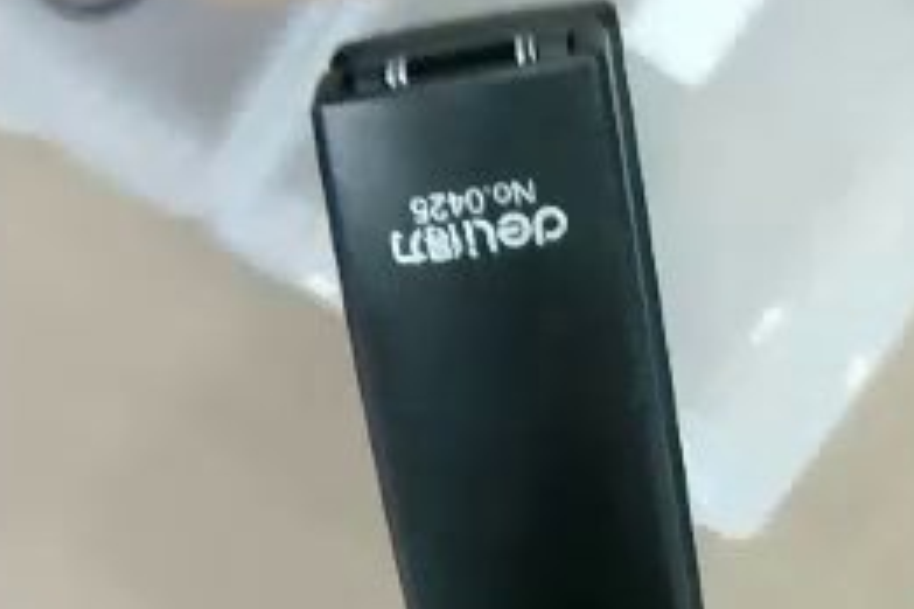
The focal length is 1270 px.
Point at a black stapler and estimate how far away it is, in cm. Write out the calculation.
Pixel: (537, 530)
Edges: (396, 561), (687, 517)
Apparent size = √((687 - 396)² + (561 - 517)²) = 294 px
Physical size ≈ 2.8 cm
Depth = focal length × physical size / apparent size = 1270 × 2.8 / 294 = 12.1 cm
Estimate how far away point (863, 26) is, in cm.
45.2
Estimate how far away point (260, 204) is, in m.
0.399
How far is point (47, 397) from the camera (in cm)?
46.4
